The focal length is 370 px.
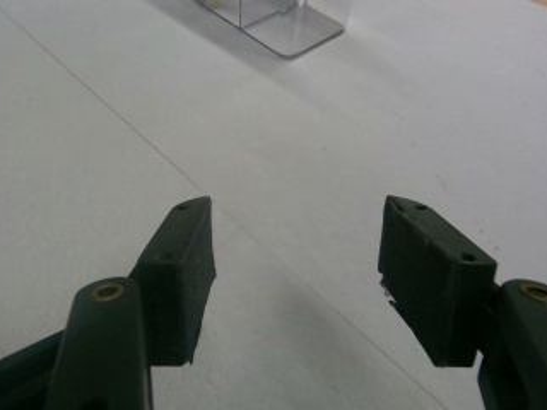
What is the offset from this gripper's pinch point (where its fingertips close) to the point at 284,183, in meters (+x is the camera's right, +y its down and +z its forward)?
(-0.001, -0.018, 0.059)

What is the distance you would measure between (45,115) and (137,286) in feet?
0.524

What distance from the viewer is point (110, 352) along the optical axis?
54 mm

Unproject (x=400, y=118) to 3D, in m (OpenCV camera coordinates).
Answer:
(0.069, -0.047, 0.202)

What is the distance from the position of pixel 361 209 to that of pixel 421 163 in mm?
45

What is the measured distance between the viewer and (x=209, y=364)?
0.411 ft

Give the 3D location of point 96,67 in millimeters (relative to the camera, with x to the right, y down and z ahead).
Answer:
(-101, -79, 209)

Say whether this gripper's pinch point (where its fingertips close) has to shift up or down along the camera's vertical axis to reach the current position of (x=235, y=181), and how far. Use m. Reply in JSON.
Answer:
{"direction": "up", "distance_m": 0.019}

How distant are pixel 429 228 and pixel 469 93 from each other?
171mm

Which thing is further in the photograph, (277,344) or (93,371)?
(277,344)

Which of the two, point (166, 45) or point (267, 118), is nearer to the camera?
point (267, 118)

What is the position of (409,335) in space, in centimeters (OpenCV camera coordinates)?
(5.0, 4.8, 13.6)

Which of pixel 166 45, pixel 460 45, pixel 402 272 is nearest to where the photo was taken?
pixel 402 272

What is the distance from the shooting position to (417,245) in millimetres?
84

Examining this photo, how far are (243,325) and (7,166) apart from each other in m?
0.131

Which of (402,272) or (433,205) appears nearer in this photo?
(402,272)

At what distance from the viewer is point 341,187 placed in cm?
17.3

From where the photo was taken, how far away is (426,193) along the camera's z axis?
174 mm

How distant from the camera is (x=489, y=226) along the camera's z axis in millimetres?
167

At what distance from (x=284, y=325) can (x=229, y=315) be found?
0.067 feet

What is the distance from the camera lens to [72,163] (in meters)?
0.169

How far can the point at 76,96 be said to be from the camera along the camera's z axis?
19.4 centimetres

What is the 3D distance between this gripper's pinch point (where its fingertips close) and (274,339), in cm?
4.4

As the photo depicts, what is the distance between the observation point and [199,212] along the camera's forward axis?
92 millimetres

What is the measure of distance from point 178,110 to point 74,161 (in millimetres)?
57

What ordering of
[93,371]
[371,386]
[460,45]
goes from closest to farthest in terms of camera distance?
[93,371] < [371,386] < [460,45]

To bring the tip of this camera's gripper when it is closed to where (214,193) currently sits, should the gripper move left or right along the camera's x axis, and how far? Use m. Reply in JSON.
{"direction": "left", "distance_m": 0.032}
